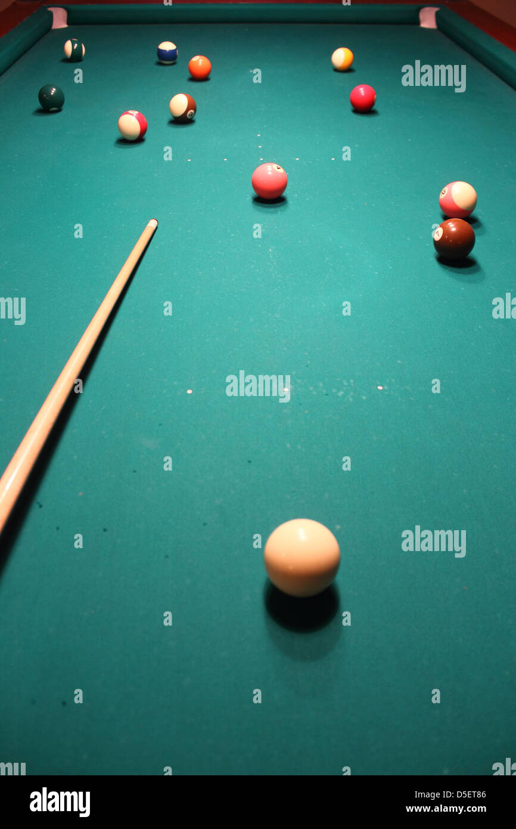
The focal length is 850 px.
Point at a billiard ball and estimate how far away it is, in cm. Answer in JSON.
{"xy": [301, 557], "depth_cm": 61.1}
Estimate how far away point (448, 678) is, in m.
0.58
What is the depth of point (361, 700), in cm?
56.9
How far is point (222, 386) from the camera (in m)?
0.82
